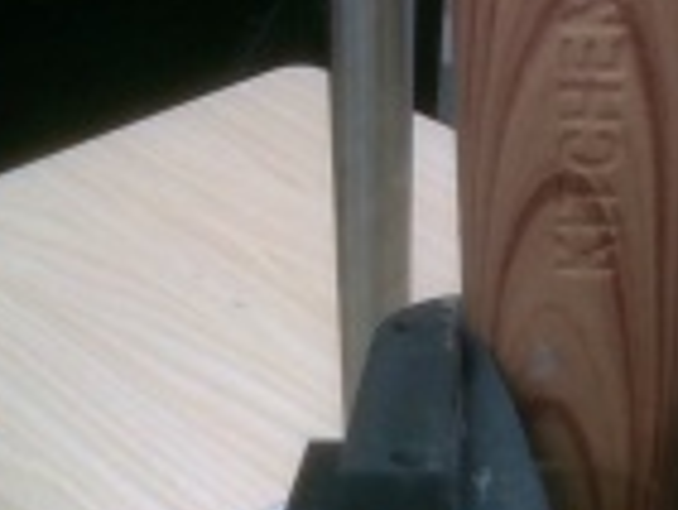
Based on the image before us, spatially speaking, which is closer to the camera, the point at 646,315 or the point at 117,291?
the point at 646,315

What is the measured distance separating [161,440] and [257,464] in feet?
0.139

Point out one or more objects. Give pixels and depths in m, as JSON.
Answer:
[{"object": "handle", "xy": [598, 98], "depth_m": 0.084}]

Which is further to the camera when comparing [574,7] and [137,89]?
[137,89]

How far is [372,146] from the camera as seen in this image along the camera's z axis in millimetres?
250

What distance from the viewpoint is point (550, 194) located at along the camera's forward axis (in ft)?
0.286

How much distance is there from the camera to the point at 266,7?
168.6 centimetres

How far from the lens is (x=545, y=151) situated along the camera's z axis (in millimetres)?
86

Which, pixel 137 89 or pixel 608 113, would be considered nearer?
pixel 608 113

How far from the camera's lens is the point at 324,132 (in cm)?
64.4

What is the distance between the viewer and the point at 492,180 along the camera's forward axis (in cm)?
9.0

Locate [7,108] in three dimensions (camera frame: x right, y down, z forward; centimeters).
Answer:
(-41.3, -18.4, 140.4)

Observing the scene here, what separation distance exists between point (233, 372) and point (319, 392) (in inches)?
1.60

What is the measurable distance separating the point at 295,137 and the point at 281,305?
16.1cm

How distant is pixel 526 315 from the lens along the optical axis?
0.091 m

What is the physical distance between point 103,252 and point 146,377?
0.101m

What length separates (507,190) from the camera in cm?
8.9

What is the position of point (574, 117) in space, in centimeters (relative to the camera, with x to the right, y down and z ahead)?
(1.9, -1.1, 8.5)
